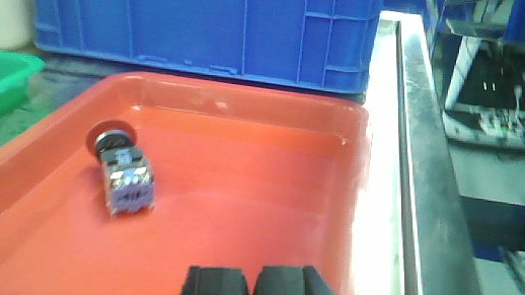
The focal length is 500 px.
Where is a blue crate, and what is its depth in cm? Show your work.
Pixel: (275, 13)
Edge pixels: (35, 18), (378, 18)
Apparent size = 378 - 35 = 343 px
Actual size ≈ 40.5 cm
Distance = focal length * actual size / apparent size = 500 * 40.5 / 343 = 59.0 cm
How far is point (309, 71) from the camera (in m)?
0.558
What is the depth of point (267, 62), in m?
0.568
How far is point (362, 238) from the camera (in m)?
0.294
